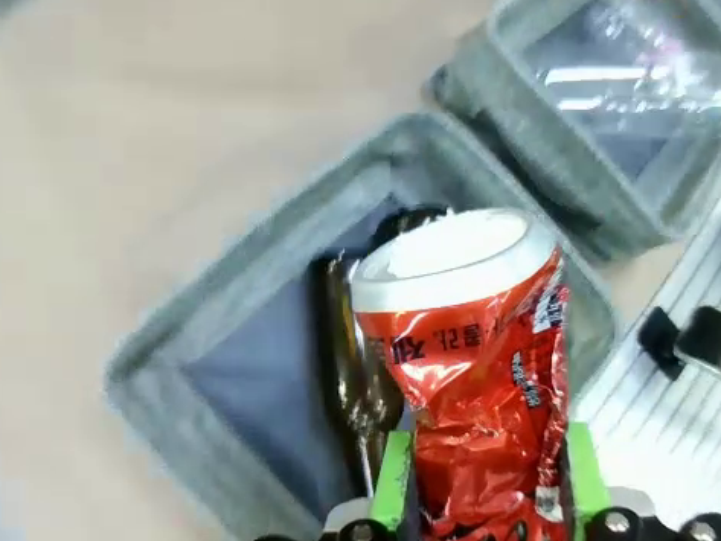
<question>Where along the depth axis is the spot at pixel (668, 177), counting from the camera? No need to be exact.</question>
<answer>464 millimetres.</answer>
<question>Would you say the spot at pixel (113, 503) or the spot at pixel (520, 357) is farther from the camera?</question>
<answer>The spot at pixel (113, 503).</answer>
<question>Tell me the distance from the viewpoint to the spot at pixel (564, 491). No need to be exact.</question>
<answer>124 millimetres.</answer>
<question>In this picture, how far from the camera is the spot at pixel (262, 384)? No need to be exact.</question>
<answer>375 millimetres.</answer>
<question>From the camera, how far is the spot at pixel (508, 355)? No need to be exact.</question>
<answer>128 millimetres.</answer>
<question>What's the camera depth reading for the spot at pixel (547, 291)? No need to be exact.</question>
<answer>128 millimetres.</answer>
